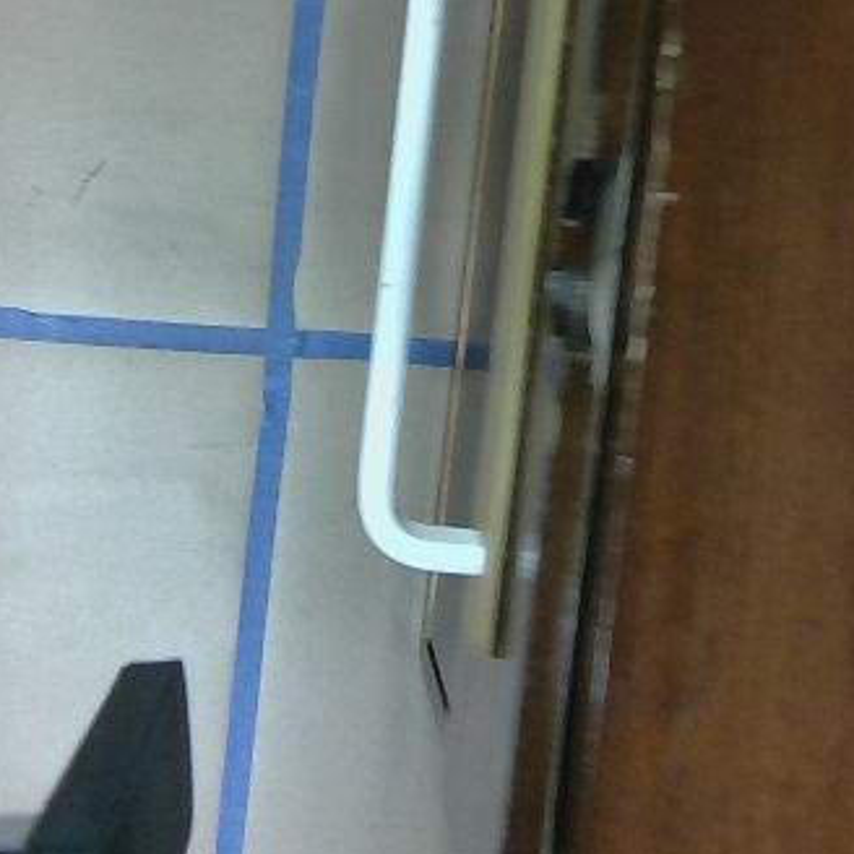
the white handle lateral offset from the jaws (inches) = left: 0.6
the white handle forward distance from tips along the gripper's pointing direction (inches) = 5.6
